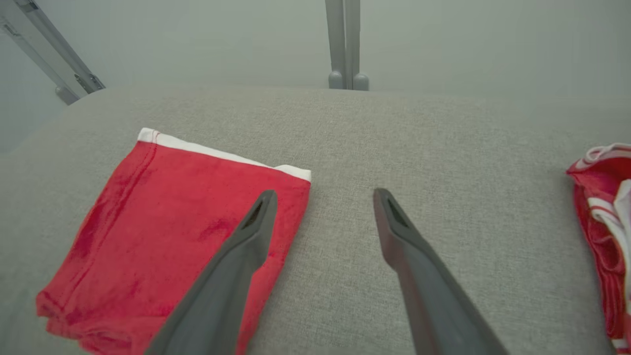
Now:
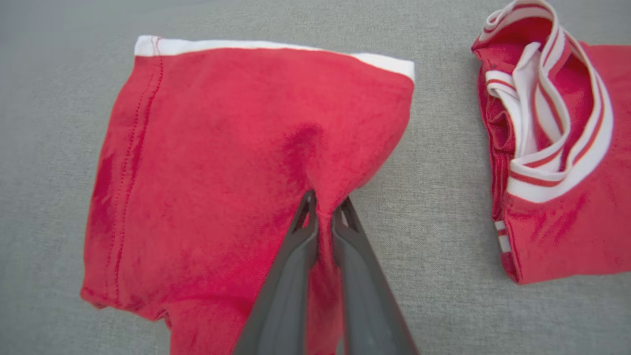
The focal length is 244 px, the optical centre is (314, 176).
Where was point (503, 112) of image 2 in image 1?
[609, 237]
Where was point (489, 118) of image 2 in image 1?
[592, 238]
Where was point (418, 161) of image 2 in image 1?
[531, 269]
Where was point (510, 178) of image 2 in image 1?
[628, 301]
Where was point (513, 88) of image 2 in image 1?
[616, 216]
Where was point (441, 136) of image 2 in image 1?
[548, 247]
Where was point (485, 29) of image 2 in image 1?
[584, 161]
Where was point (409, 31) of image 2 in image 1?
[503, 145]
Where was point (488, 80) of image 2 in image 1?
[591, 205]
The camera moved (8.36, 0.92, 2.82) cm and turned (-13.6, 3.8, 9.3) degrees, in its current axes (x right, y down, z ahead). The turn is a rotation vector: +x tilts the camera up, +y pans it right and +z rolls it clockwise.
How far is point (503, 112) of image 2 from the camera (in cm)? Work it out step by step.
Match in image 1: (609, 237)
Lens distortion: too large to triangulate
Depth ≈ 15.1 cm
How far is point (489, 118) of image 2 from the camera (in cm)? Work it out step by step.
Match in image 1: (592, 238)
Lens distortion: too large to triangulate
Depth ≈ 16.5 cm
